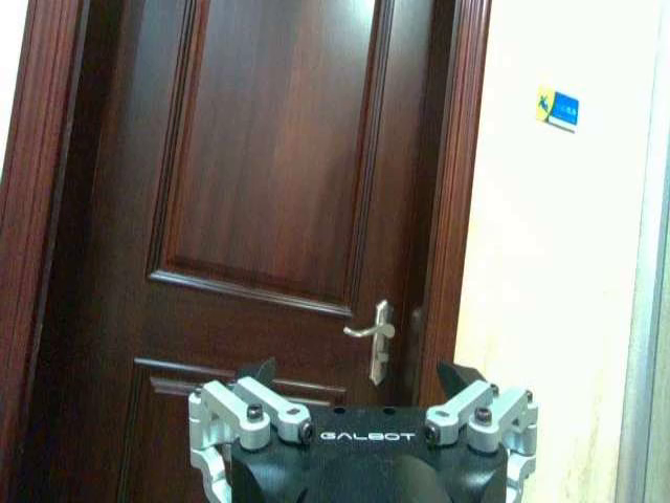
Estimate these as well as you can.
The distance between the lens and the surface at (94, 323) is sixty-six centimetres.
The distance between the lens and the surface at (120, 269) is sixty-seven centimetres.
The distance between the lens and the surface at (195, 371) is seventy centimetres.
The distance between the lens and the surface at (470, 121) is seventy-three centimetres.
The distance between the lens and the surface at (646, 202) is eighty-four centimetres.
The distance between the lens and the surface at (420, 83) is eighty-two centimetres.
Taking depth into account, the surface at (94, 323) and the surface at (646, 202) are one hundred twenty-seven centimetres apart.
